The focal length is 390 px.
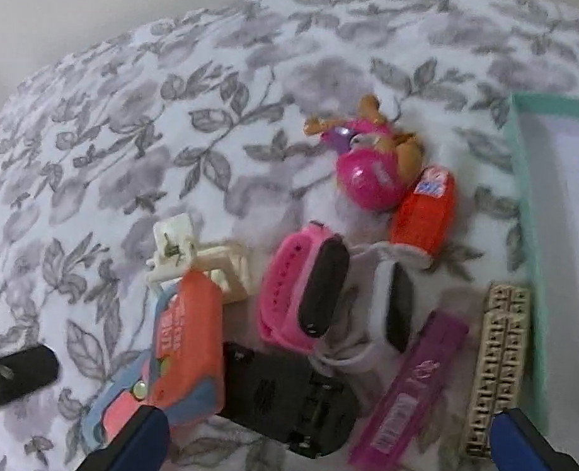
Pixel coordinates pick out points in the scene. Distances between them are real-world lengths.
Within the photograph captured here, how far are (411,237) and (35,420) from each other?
0.274m

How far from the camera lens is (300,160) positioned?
9.64 inches

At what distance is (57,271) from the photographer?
271mm

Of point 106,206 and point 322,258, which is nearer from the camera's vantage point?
point 322,258

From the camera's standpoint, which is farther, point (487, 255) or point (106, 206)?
point (106, 206)

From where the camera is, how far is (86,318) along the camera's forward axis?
237 millimetres

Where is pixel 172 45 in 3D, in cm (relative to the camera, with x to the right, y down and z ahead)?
(-14.0, -22.7, 40.6)

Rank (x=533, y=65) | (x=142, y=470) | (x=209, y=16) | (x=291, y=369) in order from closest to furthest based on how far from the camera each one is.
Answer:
(x=142, y=470), (x=291, y=369), (x=533, y=65), (x=209, y=16)

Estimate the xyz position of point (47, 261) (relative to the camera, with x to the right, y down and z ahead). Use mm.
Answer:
(-205, 14, 281)

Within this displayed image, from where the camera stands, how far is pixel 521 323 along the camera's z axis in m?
0.142

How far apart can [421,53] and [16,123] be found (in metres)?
0.590

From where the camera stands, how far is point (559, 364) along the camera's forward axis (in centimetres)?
13.8

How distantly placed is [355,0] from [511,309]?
0.341 metres

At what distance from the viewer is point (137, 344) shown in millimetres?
213

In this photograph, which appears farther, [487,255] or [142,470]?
[487,255]

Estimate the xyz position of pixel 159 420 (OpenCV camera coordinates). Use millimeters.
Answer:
(-38, 51, 97)

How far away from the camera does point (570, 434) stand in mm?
120

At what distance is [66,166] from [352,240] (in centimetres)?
30.9

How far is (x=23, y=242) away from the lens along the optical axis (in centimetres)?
31.3

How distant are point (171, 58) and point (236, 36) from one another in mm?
79

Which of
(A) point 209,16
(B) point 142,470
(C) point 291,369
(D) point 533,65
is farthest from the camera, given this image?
(A) point 209,16

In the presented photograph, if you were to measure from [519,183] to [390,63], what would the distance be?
14.7 cm

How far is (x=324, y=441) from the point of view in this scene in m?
0.136
